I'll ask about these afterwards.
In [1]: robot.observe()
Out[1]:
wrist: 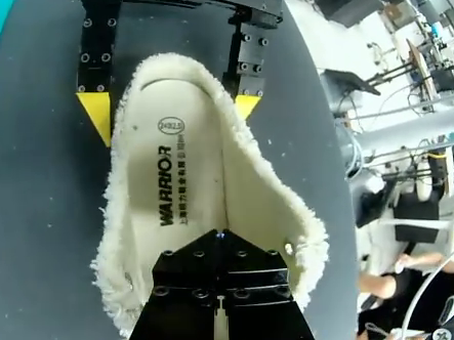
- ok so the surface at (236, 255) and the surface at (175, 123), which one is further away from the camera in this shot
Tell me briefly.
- The surface at (175, 123), it's more distant.
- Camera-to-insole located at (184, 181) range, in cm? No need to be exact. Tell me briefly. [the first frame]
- Close to 14 centimeters.
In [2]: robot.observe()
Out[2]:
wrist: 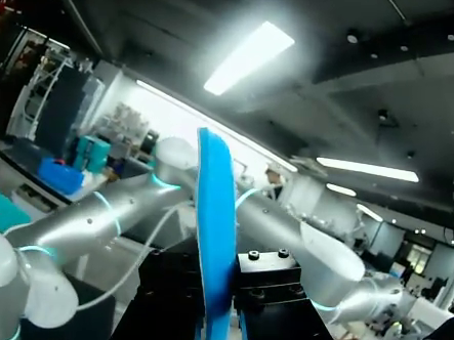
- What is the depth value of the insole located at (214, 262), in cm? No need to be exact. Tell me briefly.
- Around 8 centimeters.
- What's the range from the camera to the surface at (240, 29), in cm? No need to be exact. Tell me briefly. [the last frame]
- Close to 255 centimeters.
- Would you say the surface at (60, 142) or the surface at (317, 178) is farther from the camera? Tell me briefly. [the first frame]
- It's the surface at (317, 178).
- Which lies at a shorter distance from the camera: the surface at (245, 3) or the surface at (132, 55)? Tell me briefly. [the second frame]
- That's the surface at (245, 3).
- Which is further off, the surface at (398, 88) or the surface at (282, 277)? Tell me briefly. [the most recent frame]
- The surface at (398, 88).
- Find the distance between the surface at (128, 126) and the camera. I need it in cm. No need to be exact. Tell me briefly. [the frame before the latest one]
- It's roughly 11 centimeters from the lens.
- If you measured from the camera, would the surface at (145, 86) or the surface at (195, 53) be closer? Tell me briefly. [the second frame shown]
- The nearer one is the surface at (195, 53).
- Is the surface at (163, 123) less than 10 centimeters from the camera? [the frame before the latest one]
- nope
